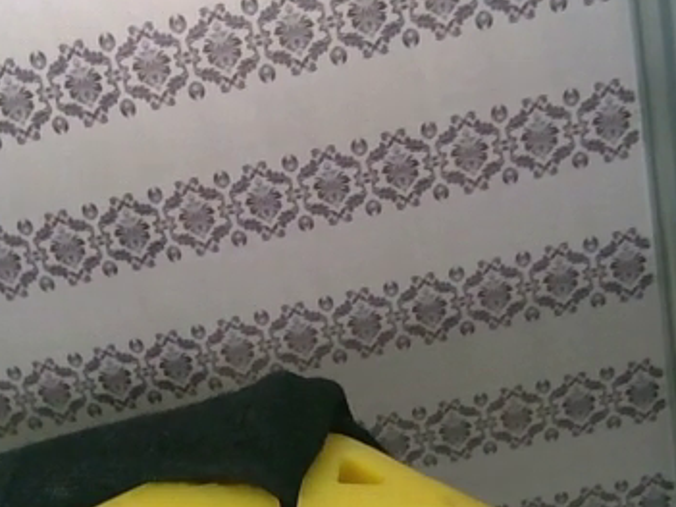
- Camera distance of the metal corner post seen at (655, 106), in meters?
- About 0.619 m from the camera.
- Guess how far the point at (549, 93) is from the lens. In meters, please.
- I'd estimate 0.626 m.
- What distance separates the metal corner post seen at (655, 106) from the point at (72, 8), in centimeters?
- They're about 47.5 cm apart.
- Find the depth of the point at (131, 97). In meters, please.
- Approximately 0.606 m.
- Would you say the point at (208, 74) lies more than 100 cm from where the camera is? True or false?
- False.
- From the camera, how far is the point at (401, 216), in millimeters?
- 662 mm from the camera.
